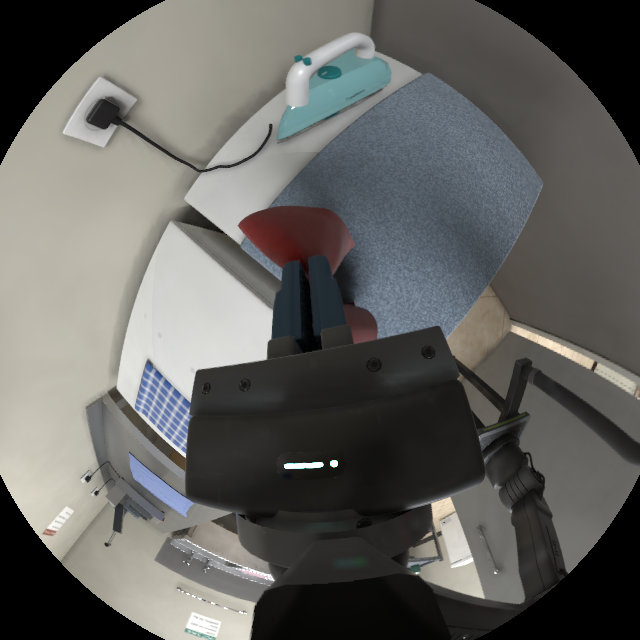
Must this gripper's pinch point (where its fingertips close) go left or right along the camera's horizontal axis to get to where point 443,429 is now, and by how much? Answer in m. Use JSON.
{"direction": "right", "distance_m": 0.038}

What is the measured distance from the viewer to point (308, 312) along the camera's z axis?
107mm

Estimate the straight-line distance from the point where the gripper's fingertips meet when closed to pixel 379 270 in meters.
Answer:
0.216

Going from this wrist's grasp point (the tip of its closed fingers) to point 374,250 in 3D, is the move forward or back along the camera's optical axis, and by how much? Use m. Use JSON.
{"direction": "forward", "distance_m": 0.180}

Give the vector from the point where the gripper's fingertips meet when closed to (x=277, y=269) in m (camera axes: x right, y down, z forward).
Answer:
(-0.062, -0.057, 0.198)

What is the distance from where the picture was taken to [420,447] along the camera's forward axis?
44 millimetres

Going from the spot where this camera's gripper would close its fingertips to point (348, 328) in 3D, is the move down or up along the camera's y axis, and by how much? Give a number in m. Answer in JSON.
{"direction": "down", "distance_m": 0.026}

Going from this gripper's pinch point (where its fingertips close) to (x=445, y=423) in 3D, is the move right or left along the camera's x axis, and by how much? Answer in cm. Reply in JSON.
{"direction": "right", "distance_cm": 3.8}

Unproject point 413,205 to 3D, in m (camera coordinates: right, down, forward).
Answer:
(0.150, -0.183, 0.287)

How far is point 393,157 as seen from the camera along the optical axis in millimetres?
269

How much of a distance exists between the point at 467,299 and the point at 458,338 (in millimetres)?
1097

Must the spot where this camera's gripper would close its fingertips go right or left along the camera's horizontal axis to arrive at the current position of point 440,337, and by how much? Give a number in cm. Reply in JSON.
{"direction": "right", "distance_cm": 4.4}

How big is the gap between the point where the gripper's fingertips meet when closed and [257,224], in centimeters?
6.3

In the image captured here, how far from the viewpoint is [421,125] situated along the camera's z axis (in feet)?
0.803

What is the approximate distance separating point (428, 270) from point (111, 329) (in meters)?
0.754

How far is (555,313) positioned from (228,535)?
2.777 metres

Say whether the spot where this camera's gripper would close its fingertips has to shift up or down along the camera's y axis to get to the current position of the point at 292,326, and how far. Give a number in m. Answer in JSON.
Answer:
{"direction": "down", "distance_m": 0.026}

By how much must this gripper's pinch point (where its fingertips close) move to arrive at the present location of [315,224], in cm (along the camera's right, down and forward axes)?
(0.1, -5.2, 2.8)

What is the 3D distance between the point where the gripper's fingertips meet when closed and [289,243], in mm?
29

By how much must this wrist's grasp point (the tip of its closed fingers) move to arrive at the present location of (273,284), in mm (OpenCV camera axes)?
(-107, -62, 371)
